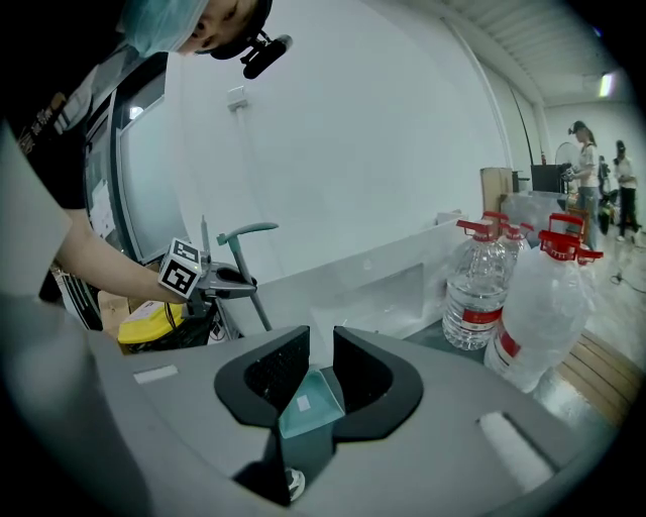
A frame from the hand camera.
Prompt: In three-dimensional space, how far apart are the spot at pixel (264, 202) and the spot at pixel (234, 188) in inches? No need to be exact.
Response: They're about 5 inches apart.

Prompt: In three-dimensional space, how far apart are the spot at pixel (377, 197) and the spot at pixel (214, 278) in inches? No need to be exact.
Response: They're about 26 inches apart.

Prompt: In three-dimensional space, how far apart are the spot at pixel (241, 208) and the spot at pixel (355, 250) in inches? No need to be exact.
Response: They're about 20 inches apart.

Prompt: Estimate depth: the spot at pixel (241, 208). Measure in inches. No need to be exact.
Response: 22 inches, roughly.

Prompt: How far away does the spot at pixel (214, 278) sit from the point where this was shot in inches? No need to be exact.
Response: 11 inches or so.

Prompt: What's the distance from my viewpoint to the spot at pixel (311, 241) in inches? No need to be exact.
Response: Approximately 25 inches.

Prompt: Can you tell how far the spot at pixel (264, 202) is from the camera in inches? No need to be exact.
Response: It's about 22 inches away.

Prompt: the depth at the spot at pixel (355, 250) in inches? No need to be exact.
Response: I'd say 27 inches.

